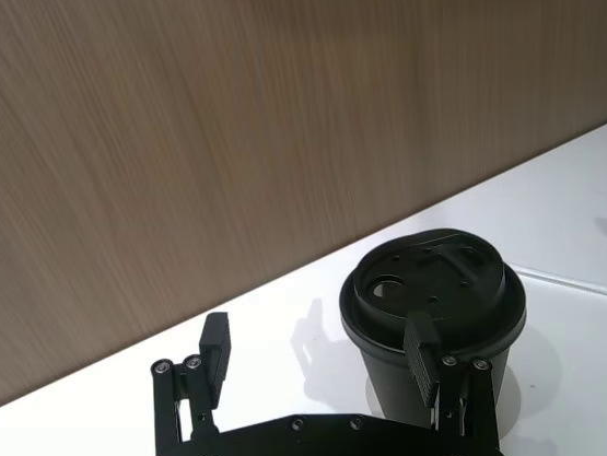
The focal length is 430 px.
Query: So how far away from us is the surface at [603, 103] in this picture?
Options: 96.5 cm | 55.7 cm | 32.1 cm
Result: 55.7 cm
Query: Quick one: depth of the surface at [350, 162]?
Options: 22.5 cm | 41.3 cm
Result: 41.3 cm
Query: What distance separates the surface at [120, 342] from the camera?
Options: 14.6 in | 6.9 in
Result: 14.6 in
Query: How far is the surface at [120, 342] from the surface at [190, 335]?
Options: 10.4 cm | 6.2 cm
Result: 6.2 cm
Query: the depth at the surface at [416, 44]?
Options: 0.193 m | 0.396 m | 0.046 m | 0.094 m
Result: 0.396 m
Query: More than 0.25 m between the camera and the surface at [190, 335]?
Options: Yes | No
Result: Yes
